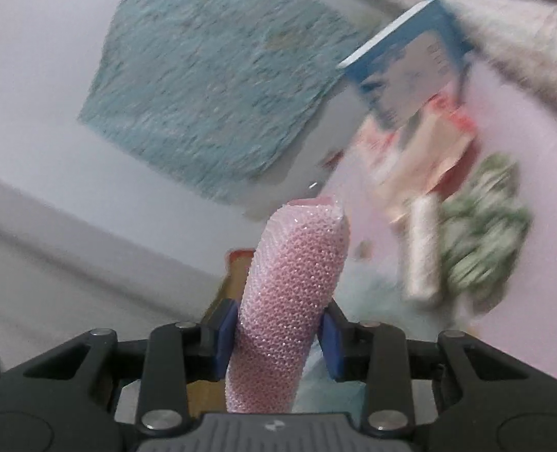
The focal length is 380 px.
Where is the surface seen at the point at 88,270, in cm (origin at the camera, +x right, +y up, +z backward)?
(-111.3, -26.6, -202.7)

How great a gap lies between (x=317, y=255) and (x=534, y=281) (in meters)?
0.171

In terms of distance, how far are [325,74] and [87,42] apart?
1261 millimetres

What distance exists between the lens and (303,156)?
198.4cm

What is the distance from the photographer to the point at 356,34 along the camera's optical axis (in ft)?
5.219

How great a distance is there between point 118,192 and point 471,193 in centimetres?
206.1

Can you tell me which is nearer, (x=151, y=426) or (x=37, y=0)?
(x=151, y=426)

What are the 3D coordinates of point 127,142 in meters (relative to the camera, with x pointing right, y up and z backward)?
(-0.834, 0.464, -1.961)

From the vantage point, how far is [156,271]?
2042mm

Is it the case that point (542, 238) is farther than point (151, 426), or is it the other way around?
point (542, 238)

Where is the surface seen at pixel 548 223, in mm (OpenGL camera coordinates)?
(171, 1, -198)

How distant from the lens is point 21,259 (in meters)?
1.870

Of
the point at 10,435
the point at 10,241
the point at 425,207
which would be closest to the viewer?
the point at 10,435

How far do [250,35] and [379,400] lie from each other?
1818 millimetres

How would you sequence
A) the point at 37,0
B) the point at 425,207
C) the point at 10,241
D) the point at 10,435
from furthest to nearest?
1. the point at 10,241
2. the point at 37,0
3. the point at 425,207
4. the point at 10,435

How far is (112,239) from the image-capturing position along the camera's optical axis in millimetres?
1961

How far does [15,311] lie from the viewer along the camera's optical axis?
165.8cm

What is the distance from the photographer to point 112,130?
1927 millimetres

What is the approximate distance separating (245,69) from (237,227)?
0.883 metres

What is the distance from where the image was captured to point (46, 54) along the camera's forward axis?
1.677 metres

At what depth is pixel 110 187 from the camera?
78.63 inches

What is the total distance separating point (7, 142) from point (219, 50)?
4.699ft

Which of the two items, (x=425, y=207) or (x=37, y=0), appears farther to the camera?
(x=37, y=0)
